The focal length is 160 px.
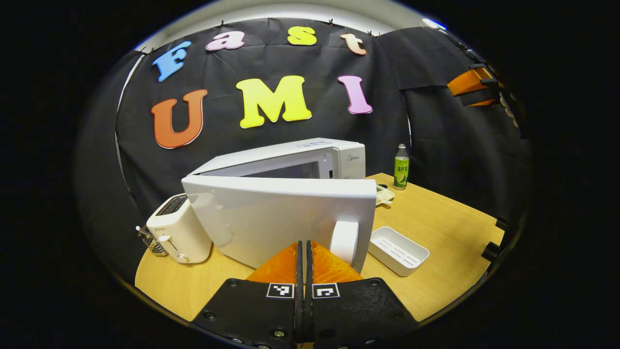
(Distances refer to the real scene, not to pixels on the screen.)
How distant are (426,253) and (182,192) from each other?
0.877 m

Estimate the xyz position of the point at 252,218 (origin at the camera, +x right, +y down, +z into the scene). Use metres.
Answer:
(-0.069, 0.058, 0.173)

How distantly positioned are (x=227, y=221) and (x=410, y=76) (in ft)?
4.020

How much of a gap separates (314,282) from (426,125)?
1.079 meters

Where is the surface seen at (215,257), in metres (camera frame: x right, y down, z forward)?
(-0.245, 0.241, 0.298)

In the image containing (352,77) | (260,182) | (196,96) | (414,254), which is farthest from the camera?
(352,77)

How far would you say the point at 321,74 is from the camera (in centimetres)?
69.3

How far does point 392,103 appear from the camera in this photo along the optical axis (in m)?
0.807

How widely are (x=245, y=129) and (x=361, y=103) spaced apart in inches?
25.64

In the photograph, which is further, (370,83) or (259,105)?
(370,83)

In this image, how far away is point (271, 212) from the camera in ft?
0.516

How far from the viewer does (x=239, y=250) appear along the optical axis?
9.30 inches

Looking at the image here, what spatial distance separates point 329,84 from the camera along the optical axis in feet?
2.348

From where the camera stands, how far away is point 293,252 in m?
0.116

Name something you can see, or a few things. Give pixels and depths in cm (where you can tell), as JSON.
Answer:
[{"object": "microwave", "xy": [310, 158], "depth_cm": 33.7}, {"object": "small wire rack", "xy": [145, 238]}, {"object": "white toaster", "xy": [176, 232]}, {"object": "wooden counter", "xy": [436, 214], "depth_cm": 35.7}, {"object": "empty white rectangular tray", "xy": [397, 249], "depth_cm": 27.8}, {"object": "green-labelled bottle", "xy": [400, 166], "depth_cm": 51.8}]

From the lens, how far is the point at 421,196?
0.480m

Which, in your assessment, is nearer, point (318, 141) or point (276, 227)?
point (276, 227)

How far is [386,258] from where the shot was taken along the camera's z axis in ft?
0.791
